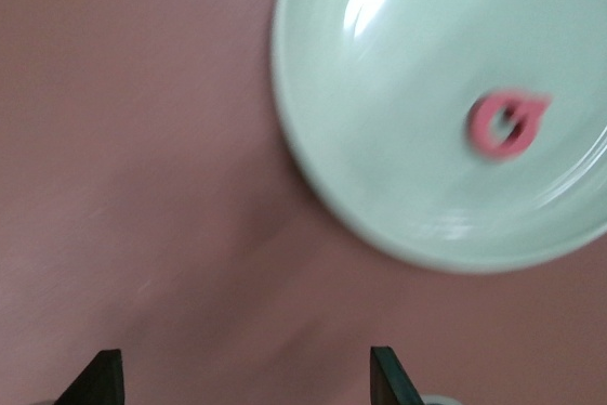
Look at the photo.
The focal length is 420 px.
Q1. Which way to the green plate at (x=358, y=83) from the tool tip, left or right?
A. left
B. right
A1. B

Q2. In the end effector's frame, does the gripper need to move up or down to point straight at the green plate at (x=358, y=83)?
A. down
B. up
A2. B

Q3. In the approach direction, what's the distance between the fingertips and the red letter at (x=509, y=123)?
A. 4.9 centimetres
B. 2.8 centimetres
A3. A

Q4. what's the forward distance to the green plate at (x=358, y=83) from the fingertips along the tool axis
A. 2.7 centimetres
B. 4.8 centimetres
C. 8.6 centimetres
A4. B

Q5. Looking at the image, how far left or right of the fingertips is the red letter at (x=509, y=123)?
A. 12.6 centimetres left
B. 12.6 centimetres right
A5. B

